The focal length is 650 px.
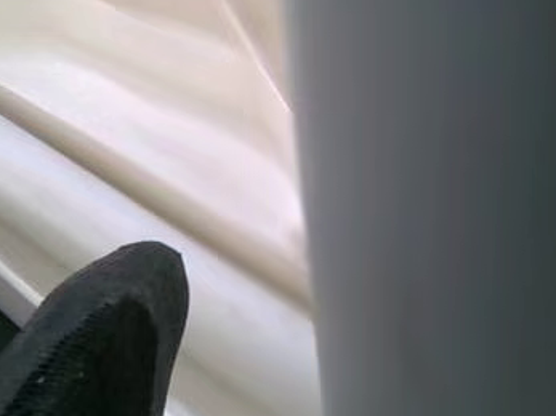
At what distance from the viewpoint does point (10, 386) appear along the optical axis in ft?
0.221

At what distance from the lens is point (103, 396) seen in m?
0.073

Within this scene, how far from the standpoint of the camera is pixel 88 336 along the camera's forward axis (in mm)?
74

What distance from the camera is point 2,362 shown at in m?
0.073
